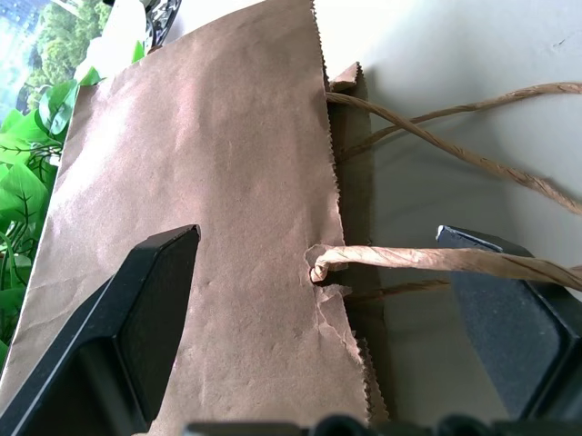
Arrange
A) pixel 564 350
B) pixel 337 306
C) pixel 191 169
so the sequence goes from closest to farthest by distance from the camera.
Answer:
pixel 564 350, pixel 337 306, pixel 191 169

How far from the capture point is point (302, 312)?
11.2cm

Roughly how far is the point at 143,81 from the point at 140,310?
0.18 metres

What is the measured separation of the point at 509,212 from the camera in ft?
0.40

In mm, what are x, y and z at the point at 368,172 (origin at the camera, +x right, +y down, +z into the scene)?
(33, -22, 157)

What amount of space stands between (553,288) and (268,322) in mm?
76

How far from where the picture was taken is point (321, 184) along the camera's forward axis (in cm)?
12.7

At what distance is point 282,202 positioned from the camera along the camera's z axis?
0.13 metres

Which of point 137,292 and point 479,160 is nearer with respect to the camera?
point 137,292

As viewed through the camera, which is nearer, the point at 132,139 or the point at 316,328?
the point at 316,328

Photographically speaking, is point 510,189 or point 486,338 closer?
point 486,338

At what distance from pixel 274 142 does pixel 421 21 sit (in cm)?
10.8

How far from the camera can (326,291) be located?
0.11 metres

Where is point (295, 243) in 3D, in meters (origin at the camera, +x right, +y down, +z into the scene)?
(0.001, 0.007, 0.122)

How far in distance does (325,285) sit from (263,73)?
3.86 inches

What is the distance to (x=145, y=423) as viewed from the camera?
0.07 metres

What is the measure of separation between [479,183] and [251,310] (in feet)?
0.31

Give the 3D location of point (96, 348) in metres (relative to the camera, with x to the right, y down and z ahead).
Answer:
(-0.033, 0.021, 0.060)

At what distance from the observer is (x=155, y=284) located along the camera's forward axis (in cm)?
7.3

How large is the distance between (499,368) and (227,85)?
5.77 inches

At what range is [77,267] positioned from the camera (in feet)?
0.55

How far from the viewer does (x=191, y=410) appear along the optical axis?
0.12 metres

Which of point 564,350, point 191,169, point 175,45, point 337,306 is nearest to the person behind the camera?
point 564,350
